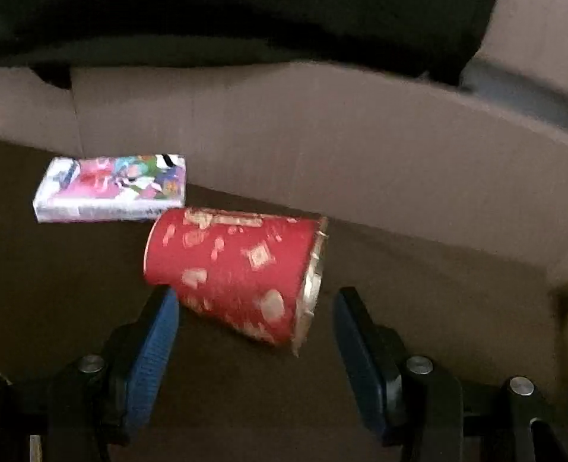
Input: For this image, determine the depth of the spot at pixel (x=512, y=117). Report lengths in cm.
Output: Around 19.7 centimetres
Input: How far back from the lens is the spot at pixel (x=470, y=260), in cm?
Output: Around 25.7 centimetres
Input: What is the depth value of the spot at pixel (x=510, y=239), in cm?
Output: Around 25.5 centimetres
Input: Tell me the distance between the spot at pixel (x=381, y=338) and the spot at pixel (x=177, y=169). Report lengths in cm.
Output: Around 20.4 centimetres
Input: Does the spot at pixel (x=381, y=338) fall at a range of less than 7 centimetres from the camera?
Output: No
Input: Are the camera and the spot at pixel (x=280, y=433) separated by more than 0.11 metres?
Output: Yes
